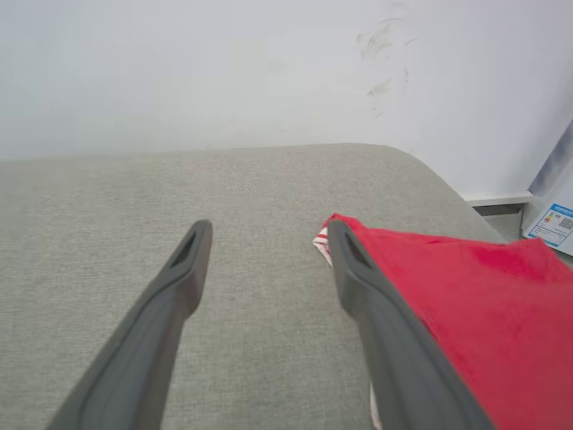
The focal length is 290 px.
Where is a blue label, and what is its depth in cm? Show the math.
Location: (557, 223)
Edges: (544, 215), (568, 236)
Size in the image = √((568 - 544)² + (236 - 215)²) = 32 px
Physical size ≈ 7.9 cm
Depth = focal length × physical size / size in the image = 290 × 7.9 / 32 = 71.6 cm
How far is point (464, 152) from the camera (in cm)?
69.2
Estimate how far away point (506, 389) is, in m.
0.161
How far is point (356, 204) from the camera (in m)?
0.308
